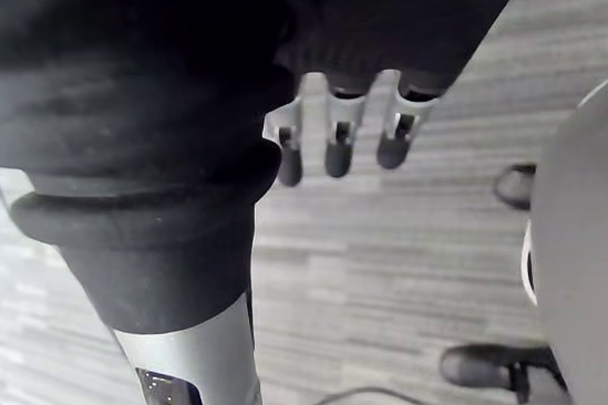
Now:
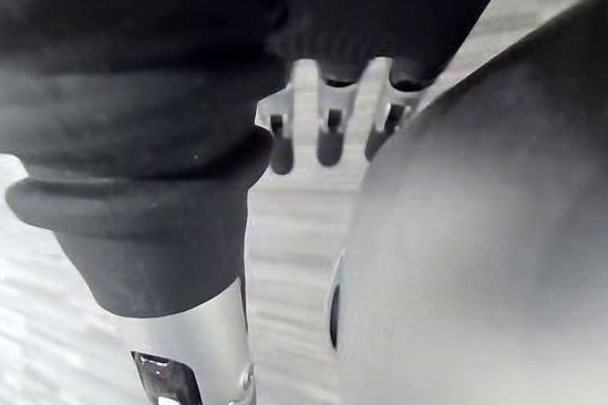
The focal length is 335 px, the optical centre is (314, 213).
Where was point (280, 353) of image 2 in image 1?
hidden
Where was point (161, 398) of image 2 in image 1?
on the gripper
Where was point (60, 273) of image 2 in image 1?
out of view
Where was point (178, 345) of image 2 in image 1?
moved
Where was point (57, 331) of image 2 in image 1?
out of view
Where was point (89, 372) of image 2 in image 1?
[29, 367]
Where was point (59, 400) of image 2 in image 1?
[8, 394]
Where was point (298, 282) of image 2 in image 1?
hidden
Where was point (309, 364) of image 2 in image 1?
hidden
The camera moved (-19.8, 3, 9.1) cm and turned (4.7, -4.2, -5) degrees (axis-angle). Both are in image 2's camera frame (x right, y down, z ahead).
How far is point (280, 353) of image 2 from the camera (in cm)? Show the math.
Same point in image 1: hidden, so can't triangulate
Depth by eye ≈ 66.9 cm
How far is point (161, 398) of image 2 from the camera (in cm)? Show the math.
Same point in image 1: it moves with the camera, so can't triangulate
Depth by eye ≈ 7.1 cm
